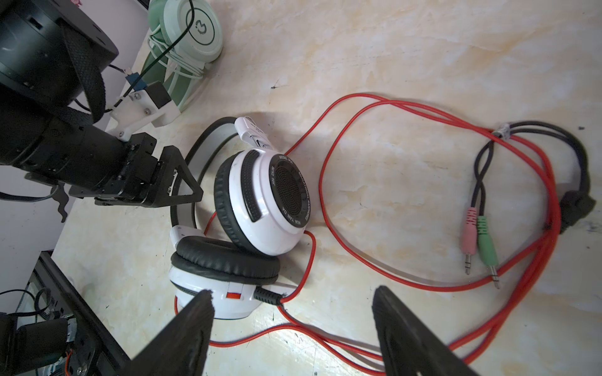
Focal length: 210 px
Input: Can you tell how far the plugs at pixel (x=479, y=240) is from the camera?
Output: 0.161 metres
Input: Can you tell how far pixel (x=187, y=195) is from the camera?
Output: 0.263 metres
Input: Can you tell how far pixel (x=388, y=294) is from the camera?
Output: 0.084 metres
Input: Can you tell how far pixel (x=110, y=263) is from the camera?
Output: 0.391 metres
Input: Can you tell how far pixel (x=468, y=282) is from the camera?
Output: 0.162 metres
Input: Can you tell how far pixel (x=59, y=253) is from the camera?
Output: 0.500 metres
